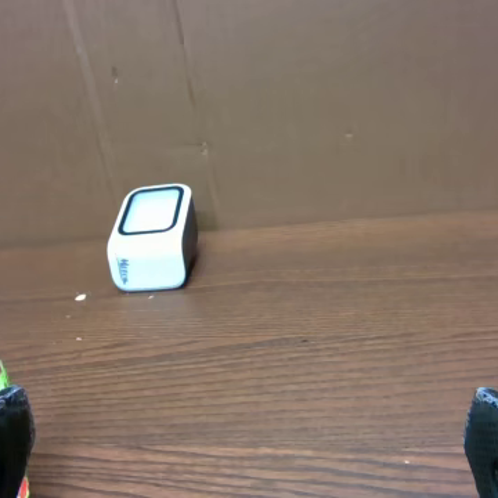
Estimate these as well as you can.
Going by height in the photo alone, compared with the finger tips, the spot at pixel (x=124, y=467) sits lower.
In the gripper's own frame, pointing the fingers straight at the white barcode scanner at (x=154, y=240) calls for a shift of 105 mm left and 130 mm down.
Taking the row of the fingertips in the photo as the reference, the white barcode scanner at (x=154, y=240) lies above it.
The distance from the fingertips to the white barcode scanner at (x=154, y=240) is 422 mm.
